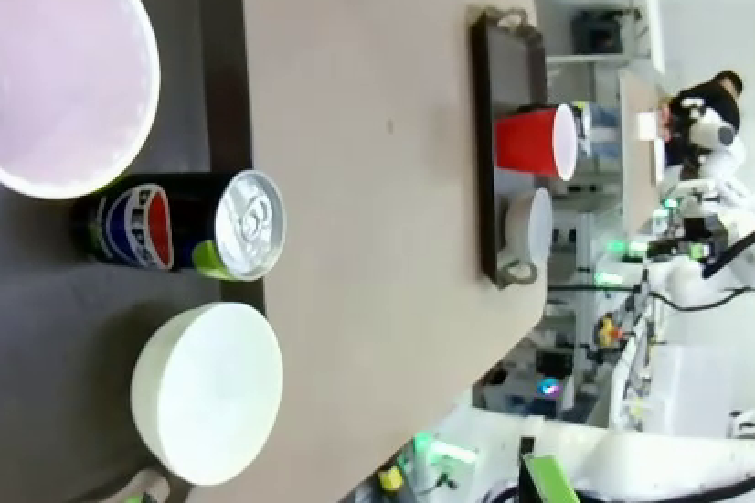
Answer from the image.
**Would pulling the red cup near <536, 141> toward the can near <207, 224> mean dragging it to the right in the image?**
no

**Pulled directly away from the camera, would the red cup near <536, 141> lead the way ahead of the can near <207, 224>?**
yes

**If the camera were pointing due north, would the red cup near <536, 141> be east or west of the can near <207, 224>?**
east

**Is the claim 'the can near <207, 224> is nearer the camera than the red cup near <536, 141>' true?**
yes

